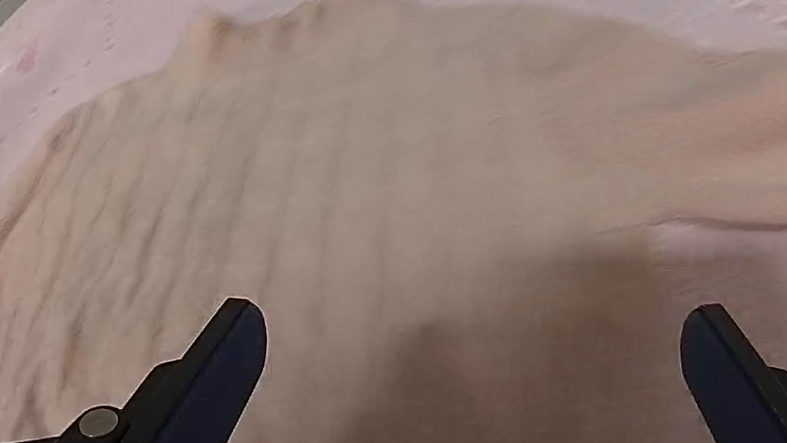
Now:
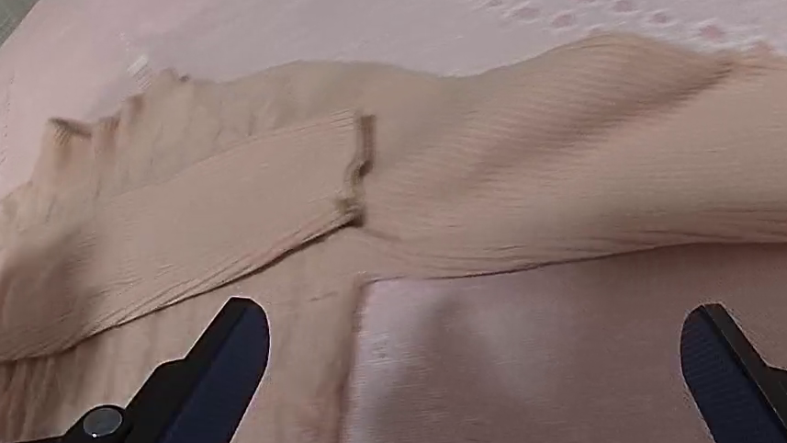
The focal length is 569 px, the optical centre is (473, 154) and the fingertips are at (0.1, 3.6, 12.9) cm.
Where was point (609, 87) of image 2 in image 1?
out of view
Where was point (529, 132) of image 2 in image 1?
out of view
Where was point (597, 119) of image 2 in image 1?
out of view
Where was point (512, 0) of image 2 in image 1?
out of view
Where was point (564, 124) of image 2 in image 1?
out of view
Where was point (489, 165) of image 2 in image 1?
[773, 132]
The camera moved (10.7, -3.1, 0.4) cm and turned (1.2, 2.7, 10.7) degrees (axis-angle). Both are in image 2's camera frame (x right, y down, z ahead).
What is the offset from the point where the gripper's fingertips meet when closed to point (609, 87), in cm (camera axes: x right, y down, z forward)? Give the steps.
Same point in image 1: out of view, so can't triangulate
Estimated depth ≈ 20.7 cm
Right of the camera ≈ 5.1 cm
Down from the camera ≈ -2.5 cm
From the fingertips = (right, down, depth) − fingertips = (5.1, -2.5, 20.7) − (0.1, 3.6, 12.9) = (5.0, -6.1, 7.8) cm
If I closed now, would that point be between the fingertips? no
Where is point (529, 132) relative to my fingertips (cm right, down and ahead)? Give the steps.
Same point in image 1: out of view, so can't triangulate
Estimated depth ≈ 21.5 cm
Right of the camera = (x − centre x) × depth / focal length = (529 − 473) × 21.5 / 569 = 2.1 cm
Down from the camera = (y − centre y) × depth / focal length = (132 − 154) × 21.5 / 569 = -0.8 cm
From the fingertips = (right, down, depth) − fingertips = (2.1, -0.8, 21.5) − (0.1, 3.6, 12.9) = (2.0, -4.4, 8.6) cm
If I closed now, would that point be between the fingertips? no
